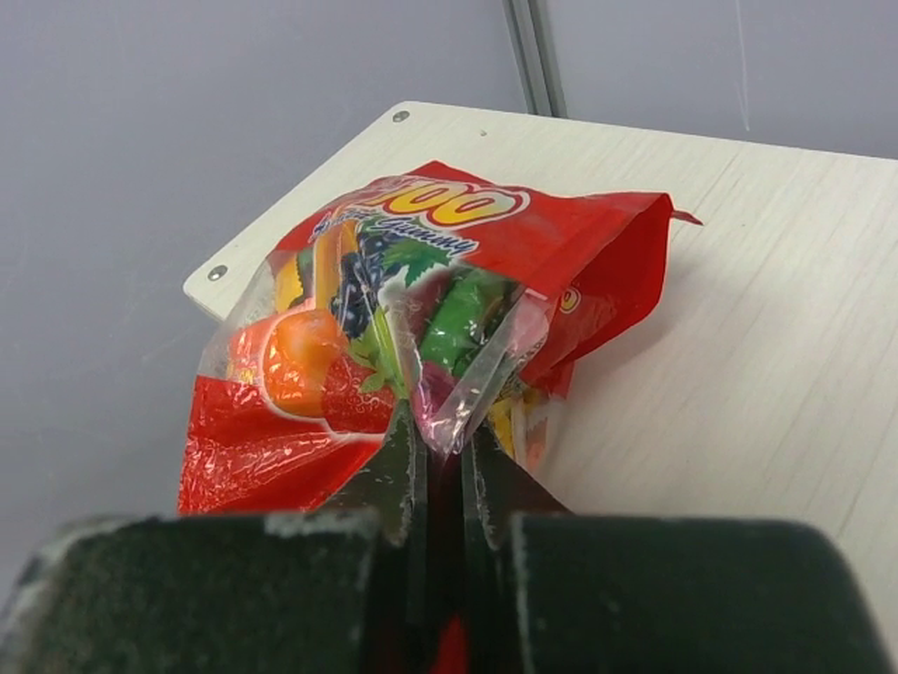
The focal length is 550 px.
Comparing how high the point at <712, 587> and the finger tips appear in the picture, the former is lower.
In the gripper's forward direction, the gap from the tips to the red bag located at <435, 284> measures 15 mm.
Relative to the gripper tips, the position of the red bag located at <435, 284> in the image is higher.
